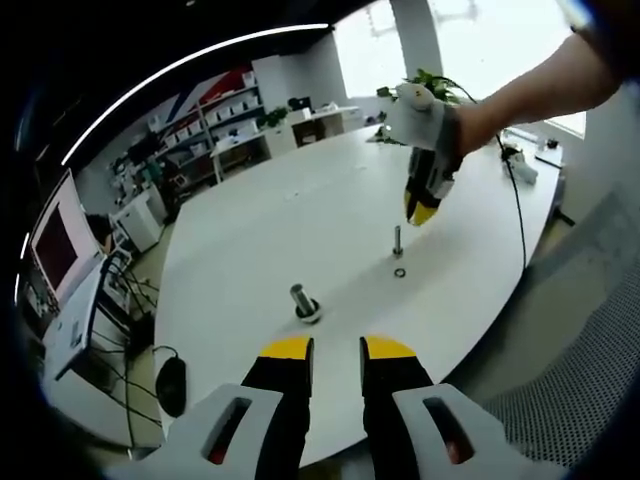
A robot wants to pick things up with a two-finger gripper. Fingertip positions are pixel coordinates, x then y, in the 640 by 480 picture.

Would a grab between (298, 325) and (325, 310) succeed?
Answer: No

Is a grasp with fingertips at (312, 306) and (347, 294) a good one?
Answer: No

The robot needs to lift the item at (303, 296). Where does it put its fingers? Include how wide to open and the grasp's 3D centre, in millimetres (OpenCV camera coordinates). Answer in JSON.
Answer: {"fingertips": [[291, 310], [316, 296]], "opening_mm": 40, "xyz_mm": [-40, 82, 278]}

